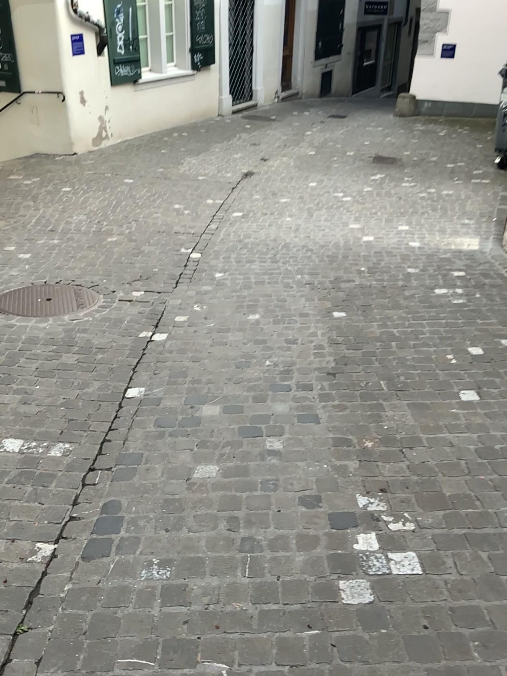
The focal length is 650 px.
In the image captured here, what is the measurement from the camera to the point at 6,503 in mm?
2414

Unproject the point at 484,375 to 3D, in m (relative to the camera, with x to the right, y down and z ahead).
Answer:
(1.20, 0.20, 3.36)

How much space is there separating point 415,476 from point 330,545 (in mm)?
556

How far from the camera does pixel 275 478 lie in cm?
258

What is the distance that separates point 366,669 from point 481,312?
3010 millimetres

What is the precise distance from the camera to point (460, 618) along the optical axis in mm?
1888

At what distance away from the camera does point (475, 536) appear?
7.30ft

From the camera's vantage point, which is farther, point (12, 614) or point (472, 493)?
point (472, 493)

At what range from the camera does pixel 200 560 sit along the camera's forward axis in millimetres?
2133

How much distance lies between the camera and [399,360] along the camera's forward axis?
361cm

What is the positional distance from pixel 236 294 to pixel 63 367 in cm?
158

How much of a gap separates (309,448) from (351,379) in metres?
0.73

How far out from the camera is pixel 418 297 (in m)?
4.59

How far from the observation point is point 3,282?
4.84 meters

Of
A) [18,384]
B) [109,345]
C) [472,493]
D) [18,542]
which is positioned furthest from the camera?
[109,345]

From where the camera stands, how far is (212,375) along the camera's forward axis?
11.5 feet

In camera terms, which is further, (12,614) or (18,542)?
(18,542)

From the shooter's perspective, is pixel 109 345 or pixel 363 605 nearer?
pixel 363 605

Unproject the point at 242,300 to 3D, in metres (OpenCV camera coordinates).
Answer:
(-0.08, -0.27, 4.62)

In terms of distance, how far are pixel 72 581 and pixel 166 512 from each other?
45cm

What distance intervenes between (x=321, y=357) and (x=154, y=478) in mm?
1397

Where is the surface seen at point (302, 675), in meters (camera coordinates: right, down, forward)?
(0.13, 0.89, 1.71)

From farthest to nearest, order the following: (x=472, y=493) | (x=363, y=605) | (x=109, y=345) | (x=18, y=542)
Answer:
1. (x=109, y=345)
2. (x=472, y=493)
3. (x=18, y=542)
4. (x=363, y=605)
